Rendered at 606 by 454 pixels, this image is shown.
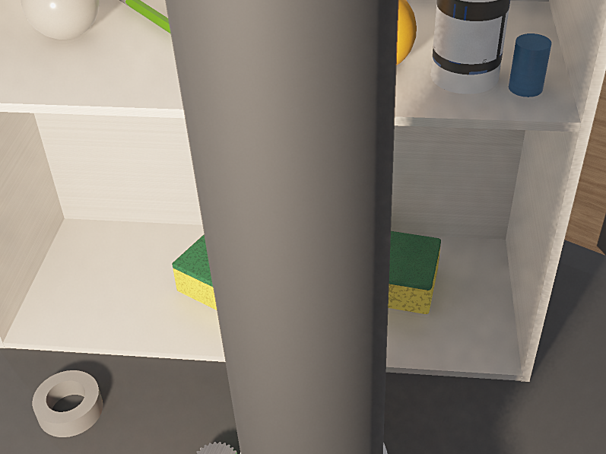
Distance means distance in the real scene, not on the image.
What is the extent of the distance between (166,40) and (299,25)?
410mm

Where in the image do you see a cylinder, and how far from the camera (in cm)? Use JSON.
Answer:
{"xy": [529, 65], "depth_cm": 53.5}

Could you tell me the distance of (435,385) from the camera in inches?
27.52

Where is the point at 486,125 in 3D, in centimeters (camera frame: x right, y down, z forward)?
(12.0, -6.7, 53.5)

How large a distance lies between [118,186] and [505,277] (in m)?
0.394

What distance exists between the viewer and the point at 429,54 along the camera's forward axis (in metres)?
0.598

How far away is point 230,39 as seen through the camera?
0.241 metres

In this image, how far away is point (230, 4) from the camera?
0.234 metres

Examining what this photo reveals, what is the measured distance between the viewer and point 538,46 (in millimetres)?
531

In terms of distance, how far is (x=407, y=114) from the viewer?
0.539 meters

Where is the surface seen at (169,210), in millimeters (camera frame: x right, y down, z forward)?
(-138, -17, 846)

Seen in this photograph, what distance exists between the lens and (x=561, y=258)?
31.93 inches

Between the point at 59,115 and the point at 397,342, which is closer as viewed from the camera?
the point at 397,342

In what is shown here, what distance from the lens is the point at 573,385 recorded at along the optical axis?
2.280ft

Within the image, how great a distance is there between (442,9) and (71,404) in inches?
17.36

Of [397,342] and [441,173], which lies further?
[441,173]

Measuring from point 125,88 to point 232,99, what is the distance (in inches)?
13.35

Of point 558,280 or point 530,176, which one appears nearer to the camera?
point 530,176
